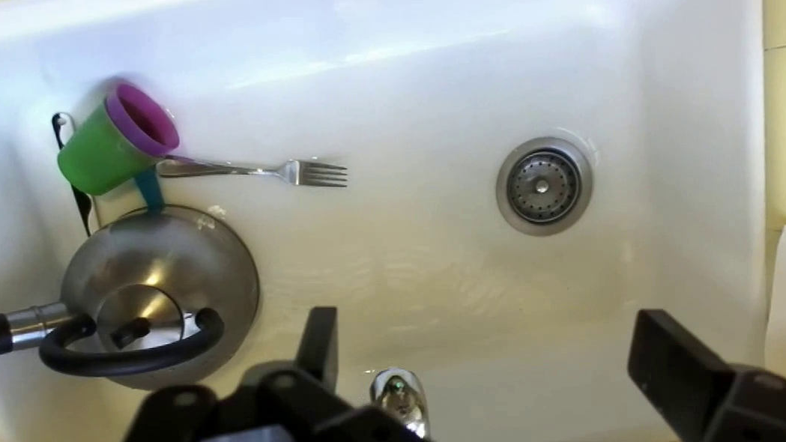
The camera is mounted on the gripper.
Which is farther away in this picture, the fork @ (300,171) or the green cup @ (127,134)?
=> the fork
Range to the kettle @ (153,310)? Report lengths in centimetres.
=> 50.3 cm
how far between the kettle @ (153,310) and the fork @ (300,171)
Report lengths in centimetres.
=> 21.4 cm
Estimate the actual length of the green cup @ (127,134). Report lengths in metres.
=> 0.118 m
